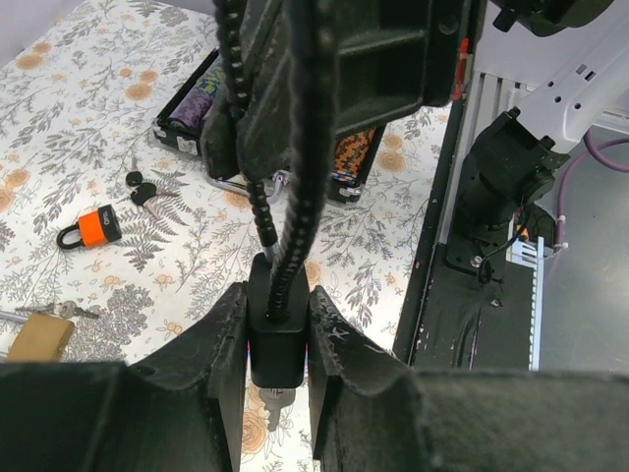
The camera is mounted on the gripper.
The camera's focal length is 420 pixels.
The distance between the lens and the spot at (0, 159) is 0.544 meters.
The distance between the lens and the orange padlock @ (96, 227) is 0.480 meters.
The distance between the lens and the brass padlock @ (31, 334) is 0.409 meters.
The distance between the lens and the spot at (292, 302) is 0.126 meters.
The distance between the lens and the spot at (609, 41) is 0.393 meters.
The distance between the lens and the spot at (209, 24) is 0.767 meters.
